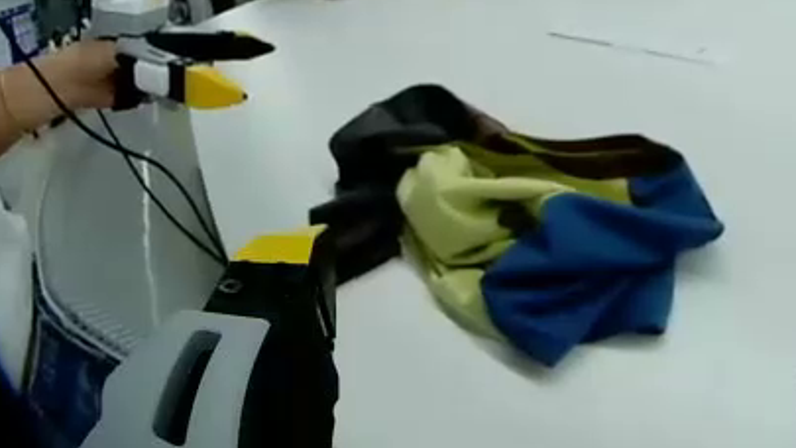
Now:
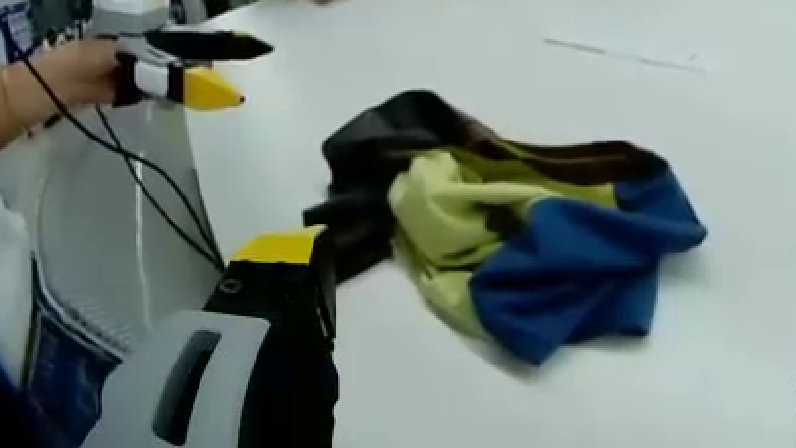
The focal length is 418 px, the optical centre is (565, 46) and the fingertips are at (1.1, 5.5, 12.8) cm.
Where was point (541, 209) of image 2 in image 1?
[554, 205]
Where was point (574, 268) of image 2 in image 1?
[588, 265]
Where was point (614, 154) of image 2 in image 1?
[628, 147]
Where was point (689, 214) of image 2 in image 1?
[705, 209]
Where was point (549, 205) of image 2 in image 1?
[562, 201]
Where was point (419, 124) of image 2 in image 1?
[427, 119]
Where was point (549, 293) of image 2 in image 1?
[561, 292]
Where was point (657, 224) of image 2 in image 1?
[672, 220]
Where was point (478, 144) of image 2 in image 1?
[488, 138]
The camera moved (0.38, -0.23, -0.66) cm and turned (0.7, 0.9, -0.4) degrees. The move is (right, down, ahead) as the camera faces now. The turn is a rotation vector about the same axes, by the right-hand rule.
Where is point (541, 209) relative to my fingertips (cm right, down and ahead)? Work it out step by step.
In image 1: (554, 205)
Lens distortion: small
Without the rotation = (554, 205) rotated by (-0.7, -0.9, 0.4) degrees = (546, 211)
Disparity in x = 546 - 541 = 5 px, too small to triangulate
Depth ≈ 24.8 cm
Right of the camera ≈ -1.5 cm
Down from the camera ≈ 10.2 cm
Offset = (right, down, depth) - fingertips = (-1.5, 10.2, 24.8) - (1.1, 5.5, 12.8) = (-2.6, 4.7, 12.0) cm
Between the fingers? no
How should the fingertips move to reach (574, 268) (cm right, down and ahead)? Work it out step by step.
In image 1: (588, 265)
Lens distortion: too large to triangulate
Depth ≈ 22.5 cm
Right of the camera ≈ 0.6 cm
Down from the camera ≈ 13.3 cm
Offset = (right, down, depth) - fingertips = (0.6, 13.3, 22.5) - (1.1, 5.5, 12.8) = (-0.5, 7.8, 9.7) cm
Between the fingers? no
